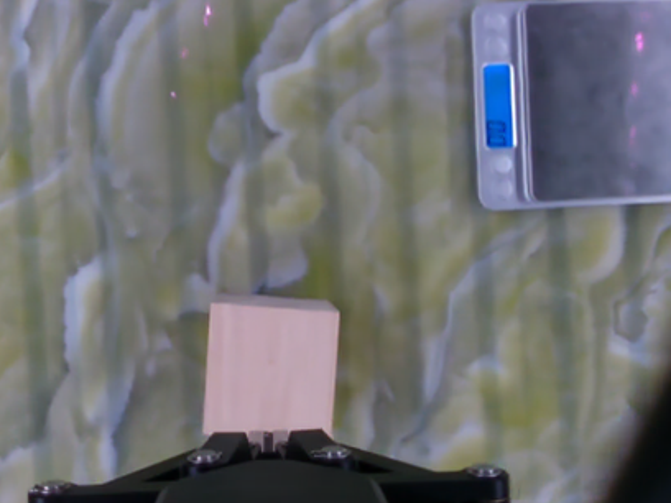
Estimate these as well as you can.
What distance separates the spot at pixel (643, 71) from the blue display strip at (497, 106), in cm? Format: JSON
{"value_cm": 7.6}
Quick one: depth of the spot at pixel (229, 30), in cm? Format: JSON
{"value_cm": 39.0}
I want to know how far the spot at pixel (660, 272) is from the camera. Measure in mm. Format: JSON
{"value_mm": 415}
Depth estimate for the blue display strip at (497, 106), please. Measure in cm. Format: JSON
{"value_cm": 39.4}
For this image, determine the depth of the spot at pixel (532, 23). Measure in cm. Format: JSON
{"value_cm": 39.1}
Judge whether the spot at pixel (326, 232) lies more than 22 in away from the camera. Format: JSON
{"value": false}
